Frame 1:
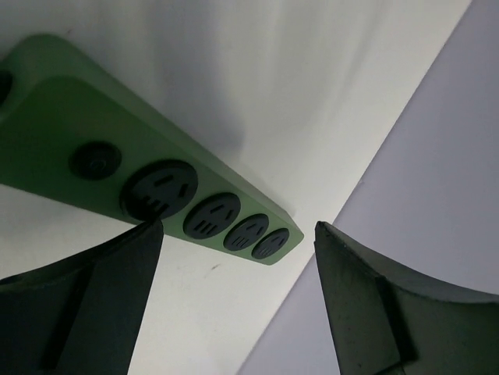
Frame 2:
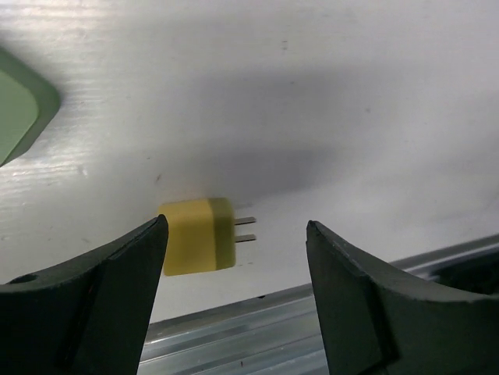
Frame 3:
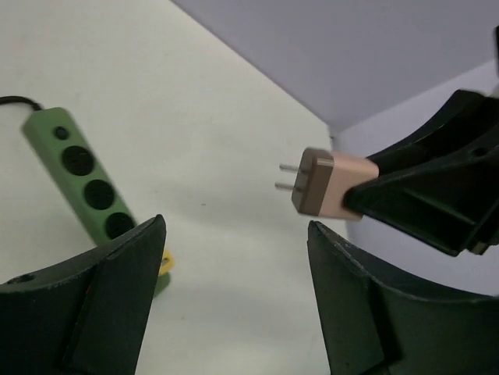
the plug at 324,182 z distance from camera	18.4 cm
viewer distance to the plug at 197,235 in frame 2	17.6 cm
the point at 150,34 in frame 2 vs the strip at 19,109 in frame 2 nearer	The strip at 19,109 in frame 2
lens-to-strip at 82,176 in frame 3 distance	34.3 cm
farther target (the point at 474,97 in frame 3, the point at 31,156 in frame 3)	The point at 31,156 in frame 3
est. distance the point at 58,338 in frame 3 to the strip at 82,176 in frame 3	31.6 cm
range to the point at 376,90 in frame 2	20.5 cm
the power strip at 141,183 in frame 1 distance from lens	12.5 cm
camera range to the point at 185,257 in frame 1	25.0 cm
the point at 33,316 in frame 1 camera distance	6.3 cm
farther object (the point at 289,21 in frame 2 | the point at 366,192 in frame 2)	The point at 366,192 in frame 2
